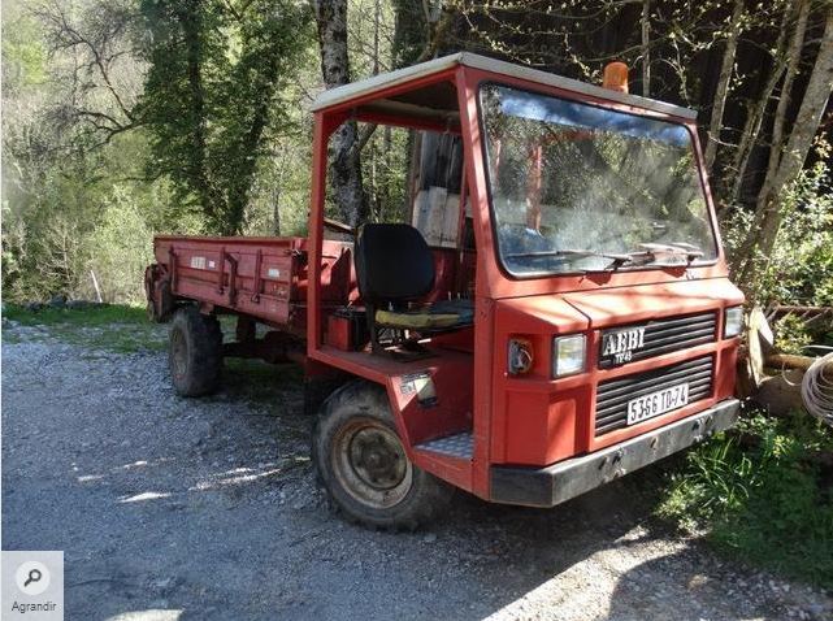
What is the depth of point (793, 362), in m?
4.469
